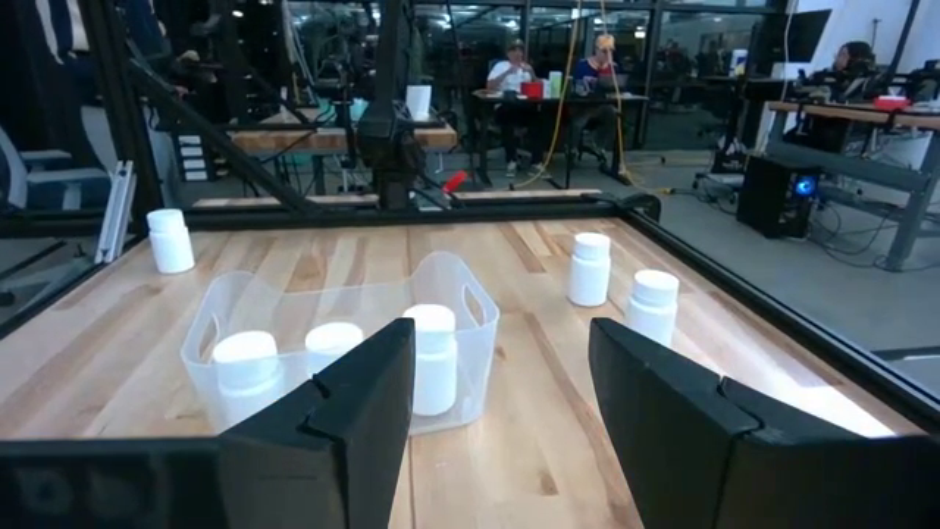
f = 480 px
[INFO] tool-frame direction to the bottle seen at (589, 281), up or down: down
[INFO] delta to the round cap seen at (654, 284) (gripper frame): right: 14.5 centimetres, down: 9.8 centimetres and forward: 26.8 centimetres
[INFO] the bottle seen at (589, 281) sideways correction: right: 11.8 centimetres
